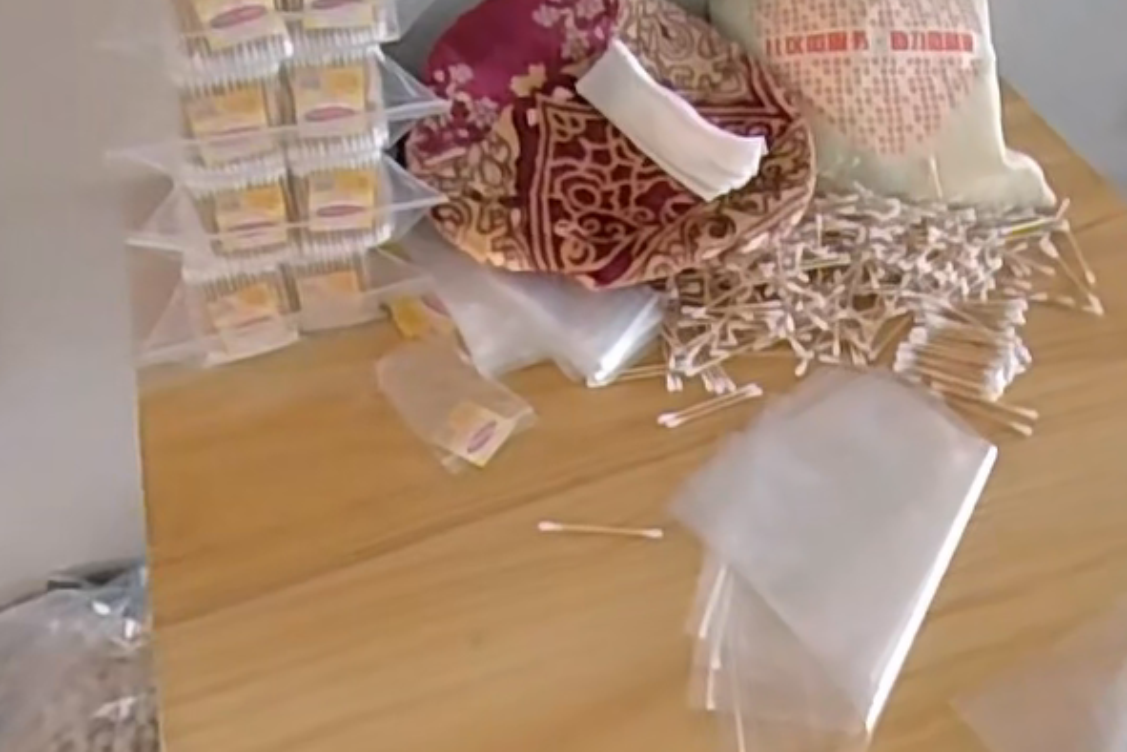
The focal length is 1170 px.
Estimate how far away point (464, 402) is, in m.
0.77
